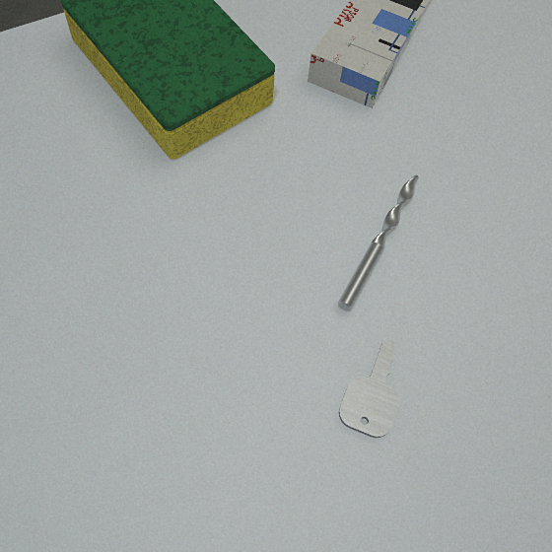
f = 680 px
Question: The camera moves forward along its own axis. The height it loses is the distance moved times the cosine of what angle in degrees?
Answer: 25

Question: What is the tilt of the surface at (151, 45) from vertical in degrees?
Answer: 90

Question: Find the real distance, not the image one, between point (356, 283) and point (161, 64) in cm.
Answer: 16.2

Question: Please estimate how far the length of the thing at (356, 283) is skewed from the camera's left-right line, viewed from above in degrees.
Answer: 61

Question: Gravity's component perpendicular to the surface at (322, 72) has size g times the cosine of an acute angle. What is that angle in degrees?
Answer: 90

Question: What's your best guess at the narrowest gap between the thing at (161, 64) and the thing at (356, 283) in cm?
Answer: 9.4

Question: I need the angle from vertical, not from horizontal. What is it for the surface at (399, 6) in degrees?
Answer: 81

